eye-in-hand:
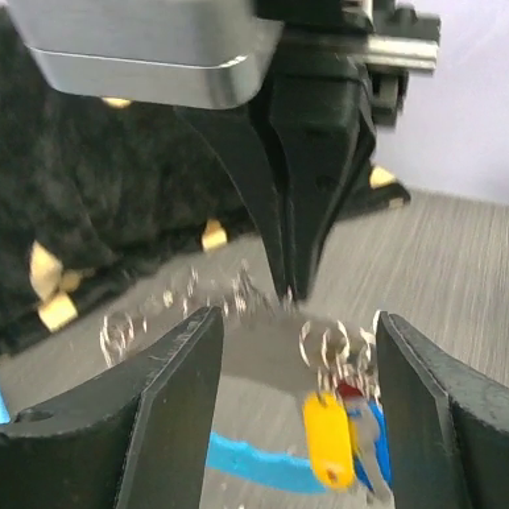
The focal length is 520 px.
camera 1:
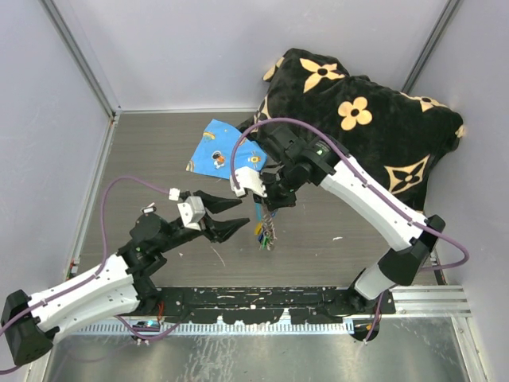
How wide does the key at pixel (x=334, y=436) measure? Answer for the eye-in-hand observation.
2.1 centimeters

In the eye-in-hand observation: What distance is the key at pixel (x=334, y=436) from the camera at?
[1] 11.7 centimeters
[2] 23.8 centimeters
[2] 23.8 centimeters

